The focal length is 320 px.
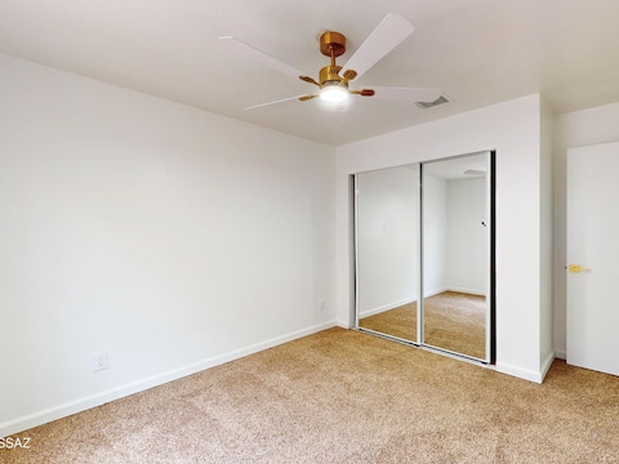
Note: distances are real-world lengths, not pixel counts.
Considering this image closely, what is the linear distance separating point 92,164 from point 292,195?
6.25 feet

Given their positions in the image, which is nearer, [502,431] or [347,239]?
[502,431]

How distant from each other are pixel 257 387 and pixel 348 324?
1.71 metres

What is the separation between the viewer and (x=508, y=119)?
105 inches

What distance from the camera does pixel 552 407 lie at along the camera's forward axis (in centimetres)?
212

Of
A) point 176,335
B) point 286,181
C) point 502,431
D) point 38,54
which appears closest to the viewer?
point 502,431

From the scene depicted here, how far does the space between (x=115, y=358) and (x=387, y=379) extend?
7.33 ft

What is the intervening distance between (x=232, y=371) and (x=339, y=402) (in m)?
1.16

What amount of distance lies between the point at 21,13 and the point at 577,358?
187 inches

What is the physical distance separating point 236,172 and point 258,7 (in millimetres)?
1895

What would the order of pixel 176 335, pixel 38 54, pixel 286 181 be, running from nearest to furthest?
pixel 38 54
pixel 176 335
pixel 286 181

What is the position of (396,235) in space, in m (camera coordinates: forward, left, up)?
(3.93, -1.12, -0.04)

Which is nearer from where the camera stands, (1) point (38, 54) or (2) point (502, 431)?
(2) point (502, 431)

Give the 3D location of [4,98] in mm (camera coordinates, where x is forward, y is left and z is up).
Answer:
(2366, 1972, 878)

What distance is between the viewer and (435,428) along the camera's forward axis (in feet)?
6.64

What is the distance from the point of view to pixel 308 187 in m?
4.07

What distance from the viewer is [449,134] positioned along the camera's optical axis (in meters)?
3.10

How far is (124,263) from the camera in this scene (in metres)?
2.80

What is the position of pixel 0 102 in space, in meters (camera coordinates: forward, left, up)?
(2.35, 1.98, 0.85)

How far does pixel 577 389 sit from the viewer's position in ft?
7.64

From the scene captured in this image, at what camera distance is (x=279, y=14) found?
1710mm

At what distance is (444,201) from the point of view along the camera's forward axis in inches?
135

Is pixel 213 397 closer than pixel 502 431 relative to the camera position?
No
